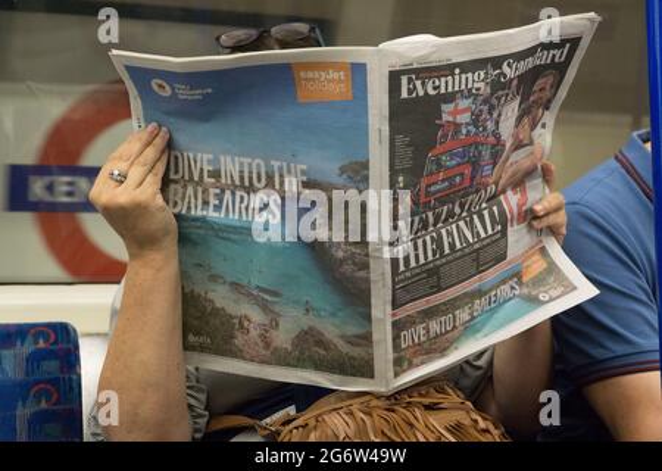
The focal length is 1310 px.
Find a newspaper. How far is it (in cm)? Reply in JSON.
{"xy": [337, 172], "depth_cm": 158.4}
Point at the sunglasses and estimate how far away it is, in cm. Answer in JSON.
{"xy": [269, 39], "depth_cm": 172.0}
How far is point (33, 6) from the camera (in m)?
2.237
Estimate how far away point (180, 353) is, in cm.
167.2
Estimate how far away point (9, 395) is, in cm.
171.2
